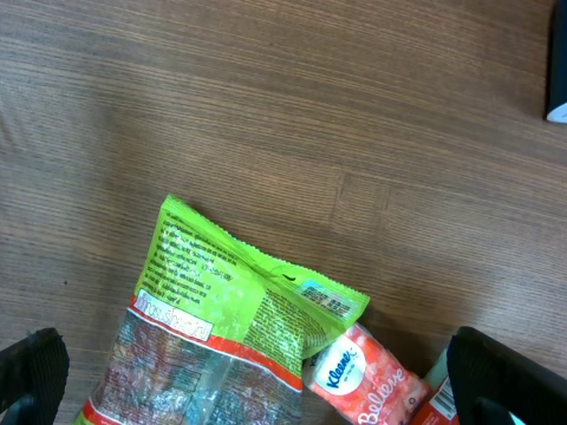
Which is farther away in this picture, pixel 162,325 or pixel 399,260?
Answer: pixel 399,260
Depth comparison between pixel 56,339 and pixel 545,229: which is farther?
Answer: pixel 545,229
How far is pixel 561,92 from me, looking through this camera?
Answer: 299 mm
